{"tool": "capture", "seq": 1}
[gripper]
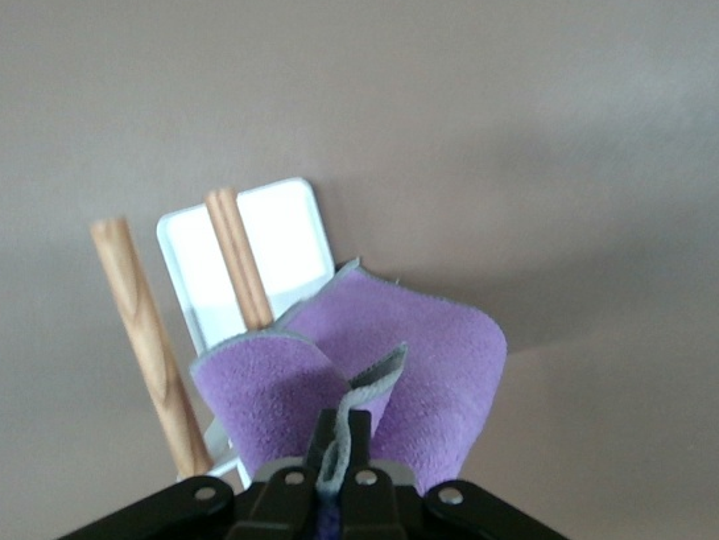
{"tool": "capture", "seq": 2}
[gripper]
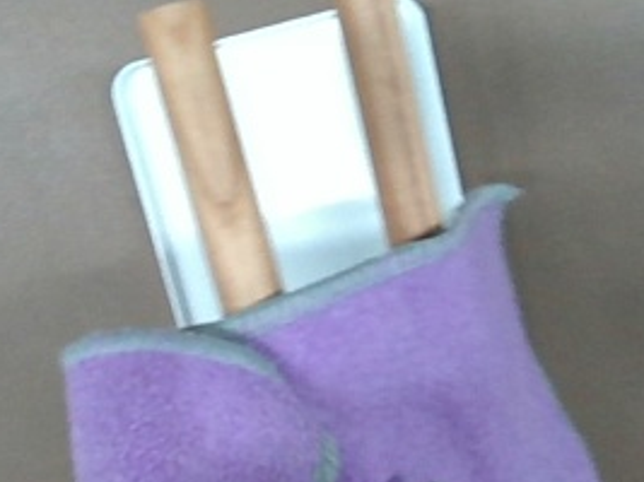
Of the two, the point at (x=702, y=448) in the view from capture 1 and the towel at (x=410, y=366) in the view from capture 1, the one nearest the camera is the towel at (x=410, y=366) in the view from capture 1.
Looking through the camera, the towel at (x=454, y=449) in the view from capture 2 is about 20.5 centimetres away.
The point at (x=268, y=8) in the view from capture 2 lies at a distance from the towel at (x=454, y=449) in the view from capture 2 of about 17.4 centimetres.
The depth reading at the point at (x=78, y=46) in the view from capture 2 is 31.8 centimetres.
